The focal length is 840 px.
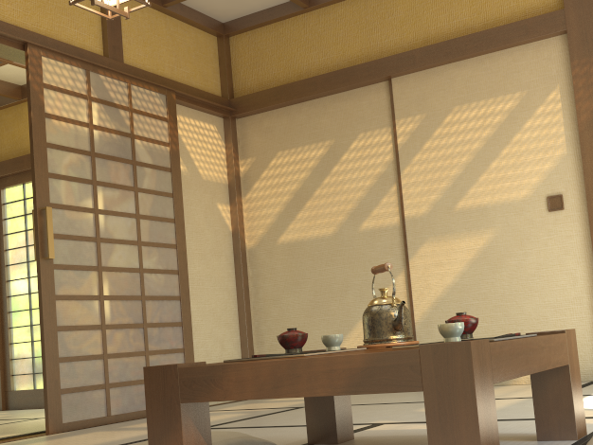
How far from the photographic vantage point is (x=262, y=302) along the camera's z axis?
258 inches

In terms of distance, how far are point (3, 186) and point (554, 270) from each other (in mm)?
5346

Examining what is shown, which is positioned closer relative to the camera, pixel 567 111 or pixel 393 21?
pixel 567 111

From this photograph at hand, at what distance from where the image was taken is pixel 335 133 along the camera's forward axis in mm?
6325

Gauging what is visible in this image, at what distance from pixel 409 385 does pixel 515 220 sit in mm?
3744

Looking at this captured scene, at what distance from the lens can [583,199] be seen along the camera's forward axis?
5298 mm

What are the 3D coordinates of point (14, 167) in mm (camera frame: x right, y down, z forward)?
(-2659, -519, 8032)

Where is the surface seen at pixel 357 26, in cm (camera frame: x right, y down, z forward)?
(45, -145, 626)

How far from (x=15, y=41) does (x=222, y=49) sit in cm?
215

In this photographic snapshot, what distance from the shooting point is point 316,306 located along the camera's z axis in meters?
6.29

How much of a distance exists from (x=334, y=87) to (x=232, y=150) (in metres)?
1.00

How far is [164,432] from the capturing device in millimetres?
2368

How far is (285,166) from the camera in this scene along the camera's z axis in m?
6.54

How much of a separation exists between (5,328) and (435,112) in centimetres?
466

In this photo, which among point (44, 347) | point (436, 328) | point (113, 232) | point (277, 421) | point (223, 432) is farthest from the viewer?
point (436, 328)

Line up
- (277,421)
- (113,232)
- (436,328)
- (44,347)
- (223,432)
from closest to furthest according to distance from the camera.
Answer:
(223,432) < (277,421) < (44,347) < (113,232) < (436,328)

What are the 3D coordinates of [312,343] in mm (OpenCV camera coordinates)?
(118, 909, 6285)

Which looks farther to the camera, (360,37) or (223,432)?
(360,37)

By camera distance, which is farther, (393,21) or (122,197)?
(393,21)

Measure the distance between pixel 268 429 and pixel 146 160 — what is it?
251 centimetres

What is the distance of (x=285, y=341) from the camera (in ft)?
8.63

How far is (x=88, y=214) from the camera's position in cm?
520

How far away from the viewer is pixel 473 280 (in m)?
5.63
